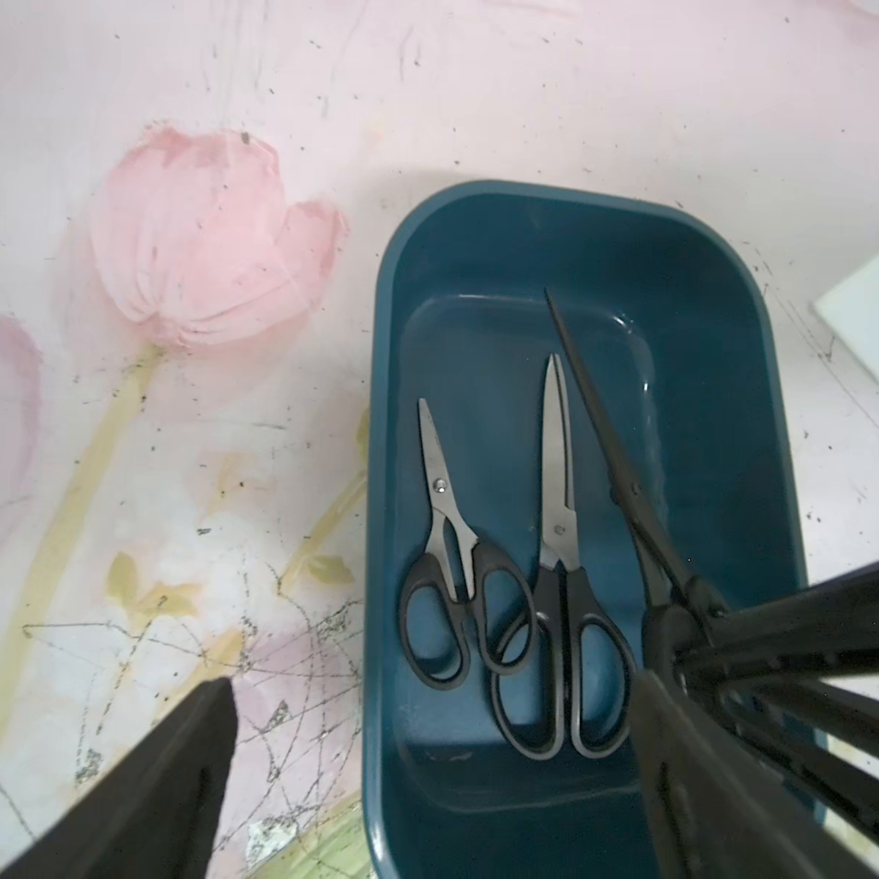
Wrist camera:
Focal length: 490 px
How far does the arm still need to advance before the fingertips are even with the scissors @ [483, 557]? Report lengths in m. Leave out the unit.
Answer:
0.111
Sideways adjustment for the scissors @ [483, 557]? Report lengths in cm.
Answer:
2.2 to the right
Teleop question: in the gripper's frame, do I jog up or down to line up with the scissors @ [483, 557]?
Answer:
down
